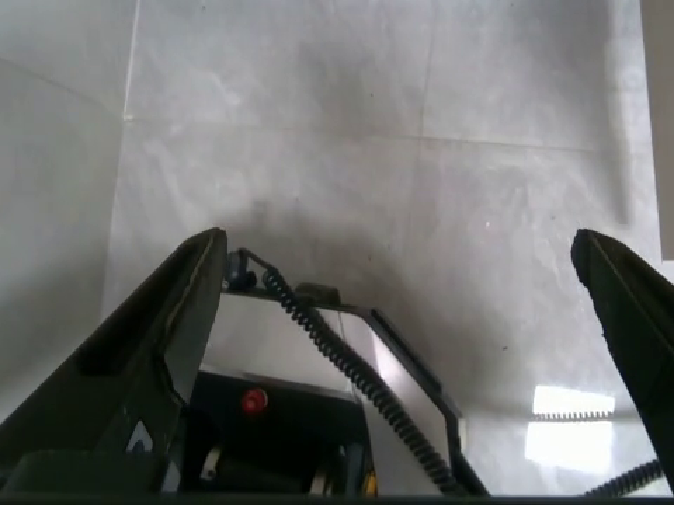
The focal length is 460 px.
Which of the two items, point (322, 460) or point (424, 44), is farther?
point (424, 44)

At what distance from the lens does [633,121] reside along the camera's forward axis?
2.060 ft

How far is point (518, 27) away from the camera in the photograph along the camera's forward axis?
2.222 ft

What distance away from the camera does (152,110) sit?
0.852 metres

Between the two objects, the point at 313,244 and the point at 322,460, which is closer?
the point at 322,460

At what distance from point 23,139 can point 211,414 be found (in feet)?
1.639

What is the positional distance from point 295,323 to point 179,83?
0.557 meters

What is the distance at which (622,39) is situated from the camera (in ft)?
2.082

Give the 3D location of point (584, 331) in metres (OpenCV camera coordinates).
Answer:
(0.365, 0.117, 0.650)

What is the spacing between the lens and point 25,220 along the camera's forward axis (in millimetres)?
722

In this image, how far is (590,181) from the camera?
644 mm

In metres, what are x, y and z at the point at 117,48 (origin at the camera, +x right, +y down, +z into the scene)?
(-0.385, -0.360, 0.830)

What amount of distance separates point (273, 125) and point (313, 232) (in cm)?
19.7

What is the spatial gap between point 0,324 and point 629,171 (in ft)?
3.103

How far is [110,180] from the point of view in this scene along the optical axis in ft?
2.823

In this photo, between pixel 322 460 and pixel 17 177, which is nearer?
pixel 322 460

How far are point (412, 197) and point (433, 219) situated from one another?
49 millimetres

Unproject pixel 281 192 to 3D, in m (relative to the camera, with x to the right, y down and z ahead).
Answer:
(-0.092, -0.102, 0.785)

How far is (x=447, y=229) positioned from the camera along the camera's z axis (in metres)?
0.705

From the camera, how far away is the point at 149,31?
0.851m

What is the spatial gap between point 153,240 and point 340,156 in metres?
0.376
